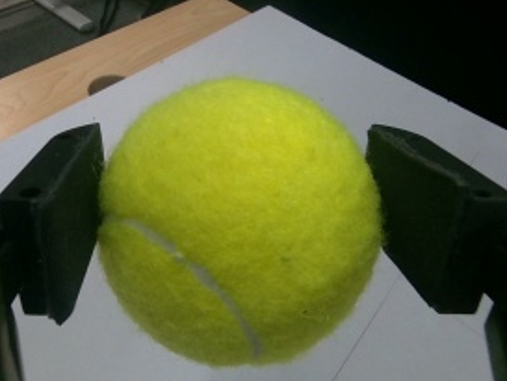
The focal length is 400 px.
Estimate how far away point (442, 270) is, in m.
0.083
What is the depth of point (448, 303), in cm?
8.5
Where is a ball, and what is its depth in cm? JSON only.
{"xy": [238, 218], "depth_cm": 8.2}
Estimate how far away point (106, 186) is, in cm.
10.0
